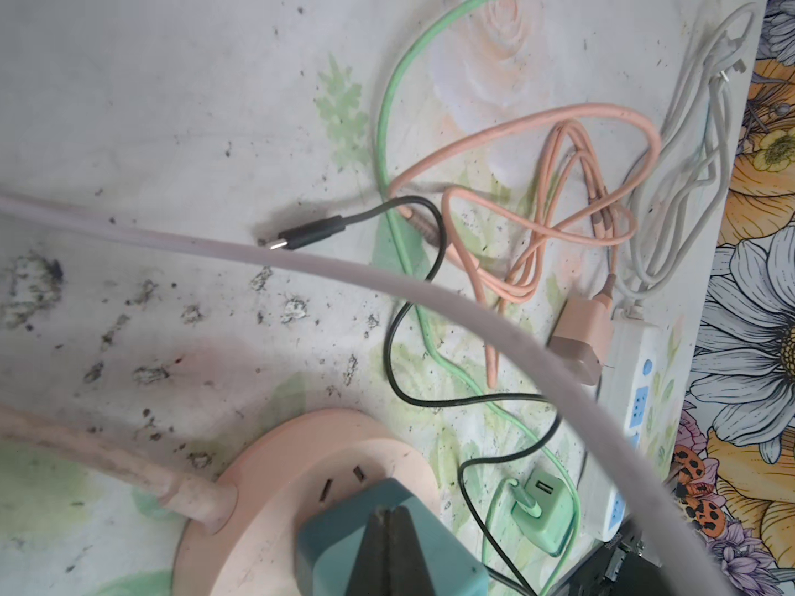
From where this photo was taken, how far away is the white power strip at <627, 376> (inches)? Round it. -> 13 inches.
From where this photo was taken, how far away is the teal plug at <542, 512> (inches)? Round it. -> 10 inches.
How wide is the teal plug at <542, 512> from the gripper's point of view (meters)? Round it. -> I'd say 0.04 meters.
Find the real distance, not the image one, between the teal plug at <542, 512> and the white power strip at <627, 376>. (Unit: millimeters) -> They're about 140 millimeters apart.
